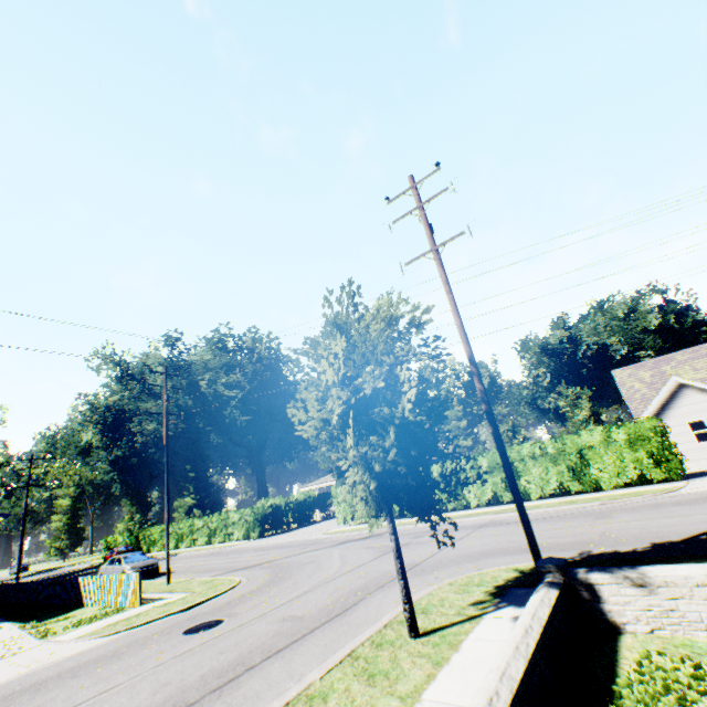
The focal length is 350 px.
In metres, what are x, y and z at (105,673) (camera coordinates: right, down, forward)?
(-5.72, 7.37, 8.15)

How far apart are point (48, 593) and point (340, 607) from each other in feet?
72.4

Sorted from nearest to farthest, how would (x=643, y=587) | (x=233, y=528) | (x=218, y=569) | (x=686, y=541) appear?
(x=643, y=587)
(x=686, y=541)
(x=218, y=569)
(x=233, y=528)

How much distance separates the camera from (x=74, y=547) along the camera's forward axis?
2972 inches

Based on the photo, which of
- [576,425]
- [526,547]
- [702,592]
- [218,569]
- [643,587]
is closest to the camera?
[702,592]

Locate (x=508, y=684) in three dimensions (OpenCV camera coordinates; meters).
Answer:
(1.52, 3.23, 3.45)

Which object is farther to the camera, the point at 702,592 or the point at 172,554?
the point at 172,554

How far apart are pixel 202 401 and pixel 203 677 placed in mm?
63835

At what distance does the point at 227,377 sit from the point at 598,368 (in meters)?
65.5

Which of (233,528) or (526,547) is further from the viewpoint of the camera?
(233,528)

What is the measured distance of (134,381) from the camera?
71375 mm

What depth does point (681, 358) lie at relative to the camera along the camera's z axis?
92.3ft

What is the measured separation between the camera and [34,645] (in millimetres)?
11875

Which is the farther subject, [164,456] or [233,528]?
[164,456]

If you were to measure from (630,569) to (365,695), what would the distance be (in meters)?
4.47

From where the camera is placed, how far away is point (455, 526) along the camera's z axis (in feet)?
22.9

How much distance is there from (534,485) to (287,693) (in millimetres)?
18744

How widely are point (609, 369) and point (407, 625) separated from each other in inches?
2983

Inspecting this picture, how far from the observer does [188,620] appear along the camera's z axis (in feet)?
36.3

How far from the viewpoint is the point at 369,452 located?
21.2 ft

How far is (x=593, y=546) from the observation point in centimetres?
1001

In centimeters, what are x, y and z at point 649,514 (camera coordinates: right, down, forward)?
(1018, 554, 1218)

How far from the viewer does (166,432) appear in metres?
20.6
